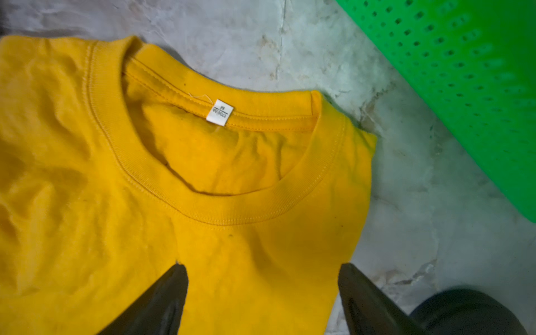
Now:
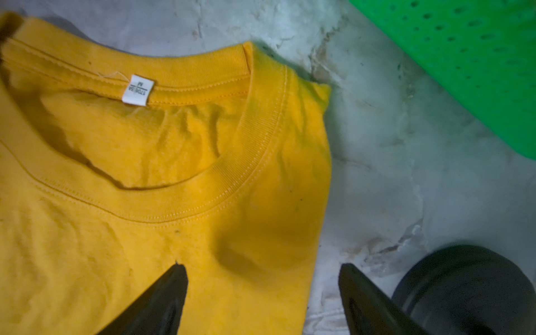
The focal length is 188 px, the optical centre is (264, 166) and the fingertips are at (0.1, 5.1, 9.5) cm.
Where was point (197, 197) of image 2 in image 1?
[255, 209]
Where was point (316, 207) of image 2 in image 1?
[353, 234]
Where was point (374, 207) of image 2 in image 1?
[396, 242]
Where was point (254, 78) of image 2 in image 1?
[319, 121]
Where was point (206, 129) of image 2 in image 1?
[274, 155]
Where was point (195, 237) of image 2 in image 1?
[245, 243]
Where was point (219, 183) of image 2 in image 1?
[278, 200]
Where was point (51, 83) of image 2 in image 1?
[152, 95]
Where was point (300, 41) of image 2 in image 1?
[354, 95]
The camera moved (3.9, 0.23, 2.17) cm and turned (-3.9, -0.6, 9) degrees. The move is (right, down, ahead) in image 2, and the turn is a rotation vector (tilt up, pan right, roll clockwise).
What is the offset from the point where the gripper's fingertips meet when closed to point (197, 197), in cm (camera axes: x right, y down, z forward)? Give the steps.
In image 1: (255, 209)
Lens distortion: small
Without the rotation = (255, 209) rotated by (3.9, 0.6, -9) degrees = (263, 196)
Disparity in x = 263 - 197 = 66 px
Pixels from centre = 263 - 264 = -1 px
Depth = (focal length * move right - pixels from centre * move ahead) / disparity = (188 * 3.9 - (-1) * 2.17) / 66 = (733.2 - (-2.17)) / 66 = 735.37 / 66 = 11.1 cm
Right of the camera = (x - centre x) * depth / focal length = (197 - 264) * 11.1 / 188 = -4.0 cm
Down from the camera = (y - centre y) * depth / focal length = (197 - 166) * 11.1 / 188 = 1.8 cm
Offset = (right, down, depth) - fingertips = (-4.0, 1.8, 11.1) - (0.1, 5.1, 9.5) = (-4.1, -3.3, 1.6) cm
If I closed now, would that point be between the fingertips? no
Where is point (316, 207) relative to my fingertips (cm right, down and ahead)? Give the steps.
In image 1: (353, 234)
Lens distortion: small
Without the rotation = (353, 234) rotated by (3.9, 0.6, -9) degrees = (362, 206)
Disparity in x = 362 - 316 = 46 px
Pixels from centre = 362 - 264 = 98 px
Depth = (focal length * move right - pixels from centre * move ahead) / disparity = (188 * 3.9 - 98 * 2.17) / 46 = (733.2 - 212.66) / 46 = 520.54 / 46 = 11.3 cm
Right of the camera: about 3.1 cm
Down from the camera: about 2.3 cm
Offset = (right, down, depth) - fingertips = (3.1, 2.3, 11.3) - (0.1, 5.1, 9.5) = (3.0, -2.8, 1.8) cm
If I closed now, would that point be between the fingertips? no
